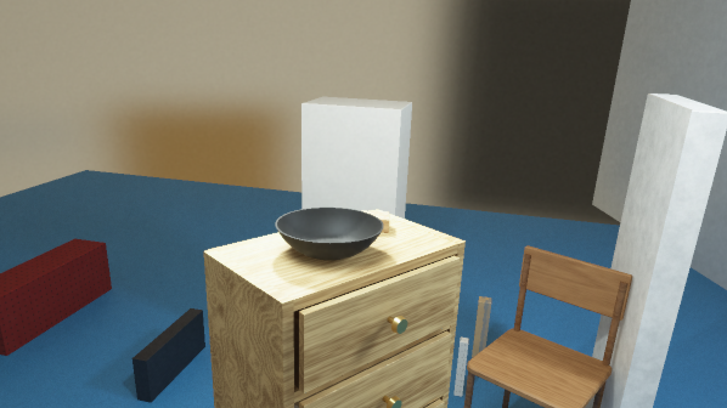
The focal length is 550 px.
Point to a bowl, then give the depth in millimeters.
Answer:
(328, 231), 928 millimeters

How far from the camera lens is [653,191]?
1.953m

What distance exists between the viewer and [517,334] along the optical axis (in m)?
2.344

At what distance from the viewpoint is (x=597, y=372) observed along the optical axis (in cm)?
209.4

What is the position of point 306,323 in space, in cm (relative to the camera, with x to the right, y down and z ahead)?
(-7.6, 16.2, 71.9)

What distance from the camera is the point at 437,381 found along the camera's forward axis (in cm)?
97.1

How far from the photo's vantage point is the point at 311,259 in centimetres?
84.1

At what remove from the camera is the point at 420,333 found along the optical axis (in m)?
0.898

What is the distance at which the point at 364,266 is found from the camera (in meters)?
0.822

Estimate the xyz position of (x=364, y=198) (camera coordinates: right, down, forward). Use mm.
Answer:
(1, -17, 2462)

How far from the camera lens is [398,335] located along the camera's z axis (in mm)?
860
